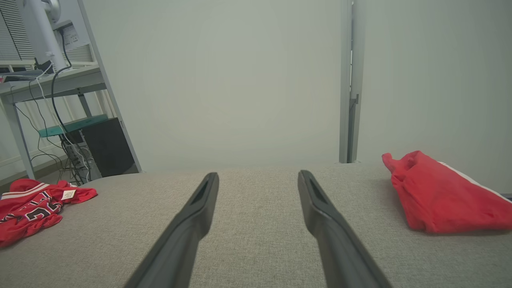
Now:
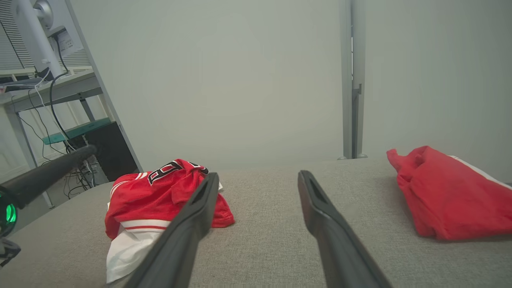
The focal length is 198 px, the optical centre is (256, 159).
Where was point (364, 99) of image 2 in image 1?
[360, 108]
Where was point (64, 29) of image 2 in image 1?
[70, 24]
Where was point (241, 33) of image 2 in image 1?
[248, 39]
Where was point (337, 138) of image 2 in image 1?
[334, 144]
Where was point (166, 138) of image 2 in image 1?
[167, 136]
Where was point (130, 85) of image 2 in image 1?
[135, 82]
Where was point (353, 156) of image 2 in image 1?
[348, 161]
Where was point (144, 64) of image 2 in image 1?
[150, 63]
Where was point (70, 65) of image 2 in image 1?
[73, 59]
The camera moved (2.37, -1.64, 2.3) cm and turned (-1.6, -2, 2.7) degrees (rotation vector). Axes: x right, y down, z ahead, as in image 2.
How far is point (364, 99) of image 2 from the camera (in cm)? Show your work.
Match in image 1: (360, 108)
Lens distortion: small
Corrected for the turn = (360, 108) rotated by (1.6, 2, -2.7) degrees = (367, 96)
Shift in x = 367 − 364 = 3 px, too small to triangulate
Estimated depth ≈ 67.0 cm
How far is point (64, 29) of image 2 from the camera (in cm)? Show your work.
Match in image 1: (70, 24)
Lens distortion: too large to triangulate
Estimated depth ≈ 93.1 cm
